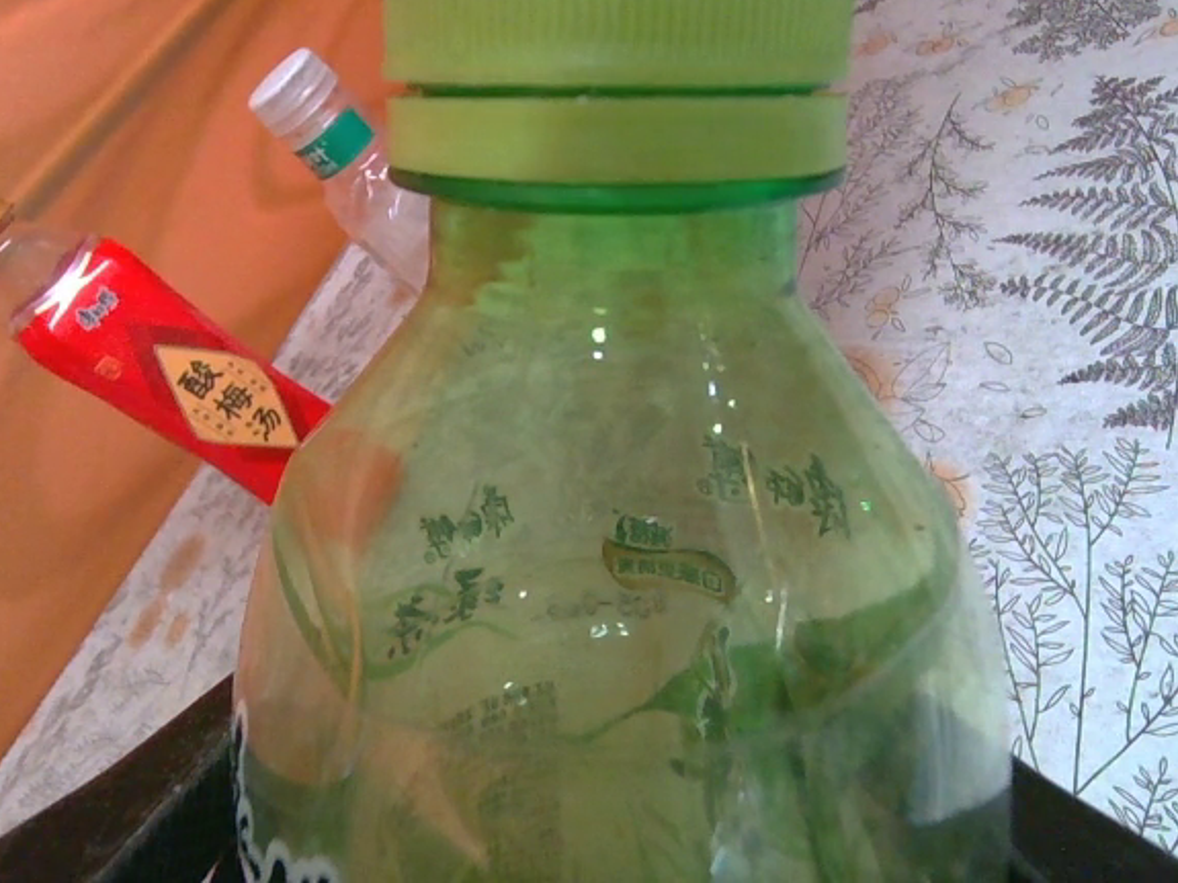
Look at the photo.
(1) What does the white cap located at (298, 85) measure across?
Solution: 2.5 centimeters
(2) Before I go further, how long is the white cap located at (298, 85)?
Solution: 3.8 centimeters
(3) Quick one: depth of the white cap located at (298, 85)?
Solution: 35.9 centimeters
